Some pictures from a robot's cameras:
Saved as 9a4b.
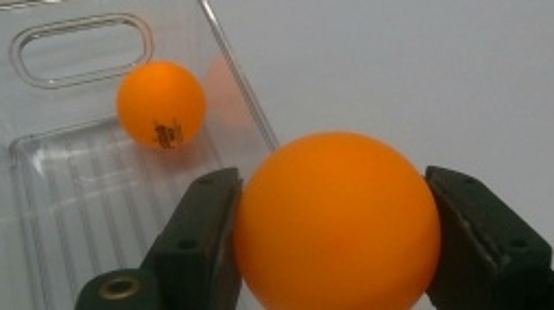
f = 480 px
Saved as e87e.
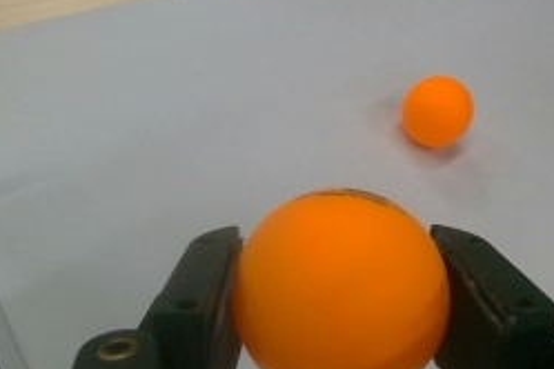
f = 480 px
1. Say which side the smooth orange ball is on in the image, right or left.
right
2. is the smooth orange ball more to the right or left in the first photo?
left
